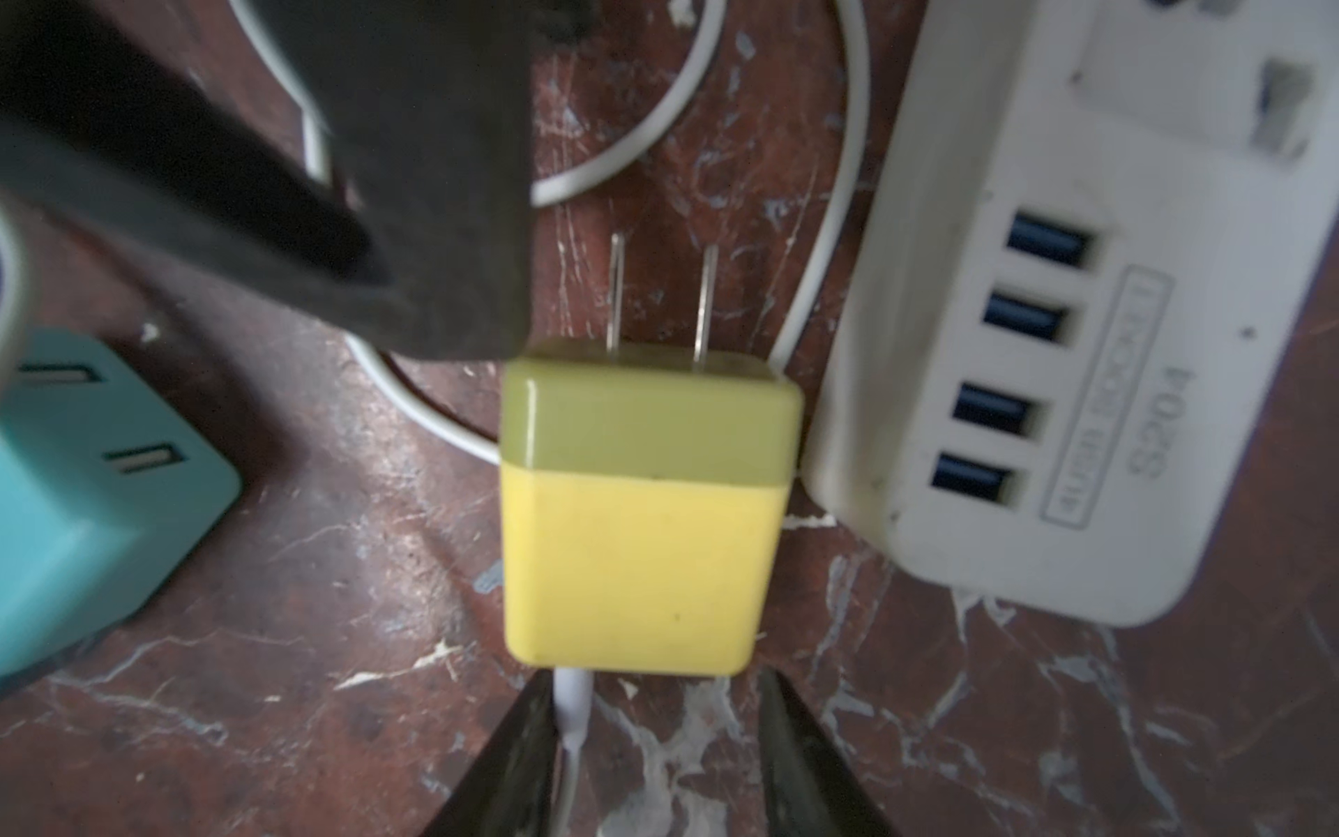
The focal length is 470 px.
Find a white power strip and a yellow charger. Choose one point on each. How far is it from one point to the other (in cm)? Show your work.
White power strip: at (1086, 376), depth ~ 6.4 cm
Yellow charger: at (644, 522), depth ~ 6.4 cm
Offset in the image plane ~ 6.3 cm
Depth offset = 6.4 - 6.4 = 0.0 cm
Distance = sqrt(offset in the image plane**2 + depth offset**2) = sqrt(6.3**2 + 0.0**2) = 6.3 cm
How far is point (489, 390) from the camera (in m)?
0.092
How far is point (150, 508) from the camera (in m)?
0.074
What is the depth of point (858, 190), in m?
0.089
